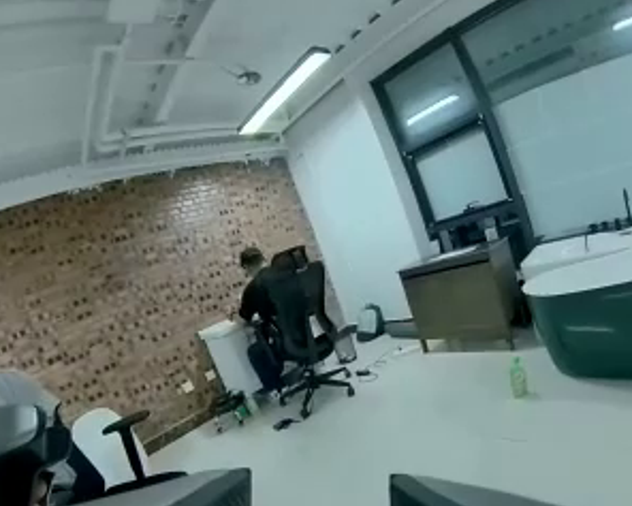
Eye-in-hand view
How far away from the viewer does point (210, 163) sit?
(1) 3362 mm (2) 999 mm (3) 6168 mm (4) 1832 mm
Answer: (1) 3362 mm
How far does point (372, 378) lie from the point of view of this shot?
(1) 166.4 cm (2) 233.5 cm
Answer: (2) 233.5 cm
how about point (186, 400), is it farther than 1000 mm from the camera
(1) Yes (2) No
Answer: (1) Yes
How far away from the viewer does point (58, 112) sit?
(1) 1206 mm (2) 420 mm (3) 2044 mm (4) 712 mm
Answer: (3) 2044 mm
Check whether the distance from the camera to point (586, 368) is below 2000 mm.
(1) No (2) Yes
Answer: (2) Yes
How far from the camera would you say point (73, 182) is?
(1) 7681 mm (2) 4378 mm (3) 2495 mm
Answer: (3) 2495 mm
